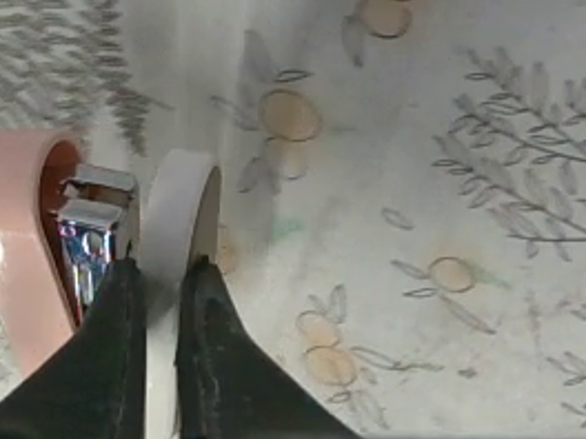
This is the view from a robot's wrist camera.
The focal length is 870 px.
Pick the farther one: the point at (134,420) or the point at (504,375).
The point at (504,375)
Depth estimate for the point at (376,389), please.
About 197 mm
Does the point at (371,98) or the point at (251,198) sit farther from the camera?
The point at (251,198)
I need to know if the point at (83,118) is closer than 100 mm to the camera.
No
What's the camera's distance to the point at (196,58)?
About 173 mm
